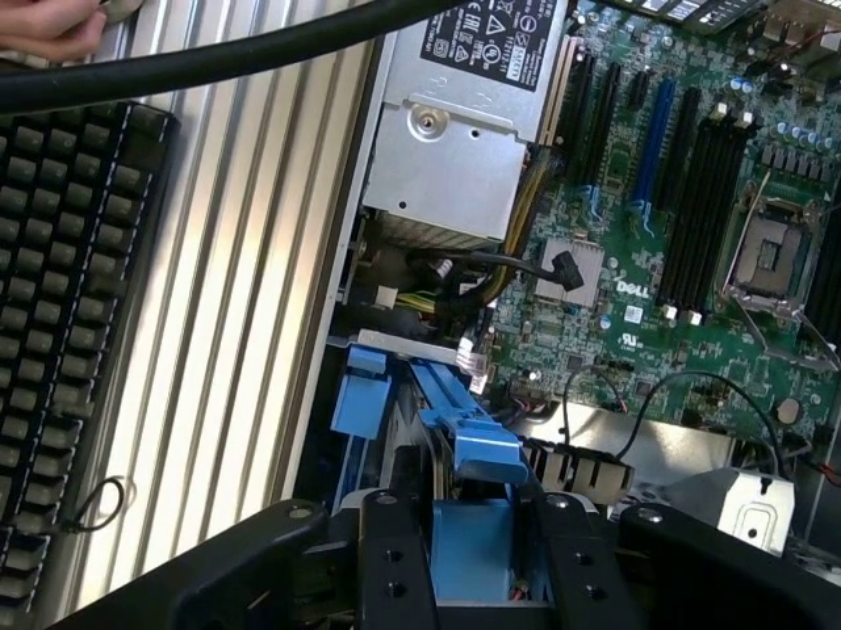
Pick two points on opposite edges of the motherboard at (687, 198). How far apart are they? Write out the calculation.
Actual span ≈ 25.8 cm
Edges: (661, 377), (711, 37)
Apparent span = √((711 − 661)² + (377 − 37)²) = 344 px
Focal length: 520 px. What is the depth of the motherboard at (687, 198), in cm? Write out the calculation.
Distance = focal length × actual span / apparent span = 520 × 25.8 / 344 = 39.0 cm
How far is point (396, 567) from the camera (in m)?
0.08
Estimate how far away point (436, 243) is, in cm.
28.0
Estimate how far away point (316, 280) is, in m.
0.38
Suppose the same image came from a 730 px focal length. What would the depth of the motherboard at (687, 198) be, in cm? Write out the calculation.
Distance = focal length × actual span / apparent span = 730 × 25.8 / 344 = 54.8 cm
